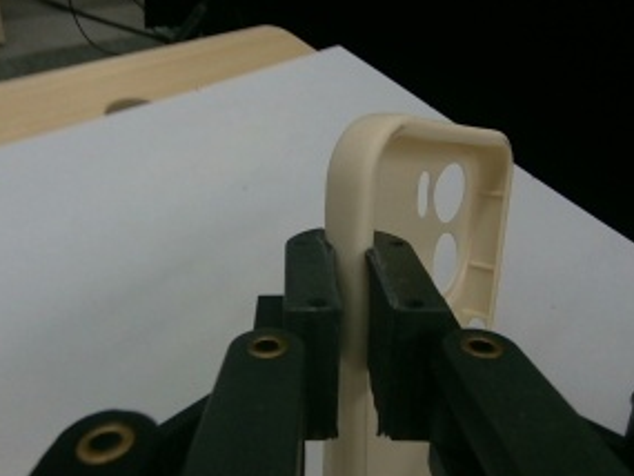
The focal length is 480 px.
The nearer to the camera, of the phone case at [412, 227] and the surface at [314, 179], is the phone case at [412, 227].
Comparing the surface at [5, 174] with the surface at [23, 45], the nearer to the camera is the surface at [5, 174].
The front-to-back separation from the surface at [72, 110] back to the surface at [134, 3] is 1.406 m.
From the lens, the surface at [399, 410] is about 0.080 m away.
